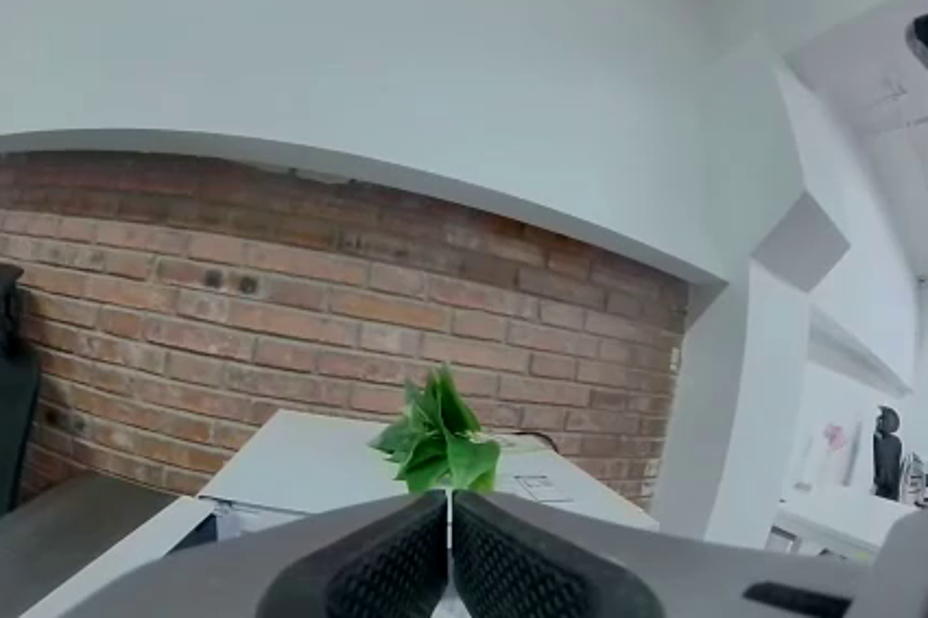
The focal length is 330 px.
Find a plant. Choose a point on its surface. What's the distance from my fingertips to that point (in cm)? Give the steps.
Where the fingertips would meet: at (470, 485), depth: about 11.0 cm
Plant: at (433, 444), depth: about 32.8 cm
Ahead = object depth - fingertip depth = 32.8 - 11.0 = 21.8 cm
Right of the fingertips: about -2.3 cm
Down from the fingertips: about 6.1 cm
Total distance = sqrt(ahead^2 + right^2 + down^2) = sqrt(21.8^2 + (-2.3)^2 + 6.1^2) = 22.8 cm
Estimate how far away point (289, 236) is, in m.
0.56
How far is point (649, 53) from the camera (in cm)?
61.3
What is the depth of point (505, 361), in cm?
66.9
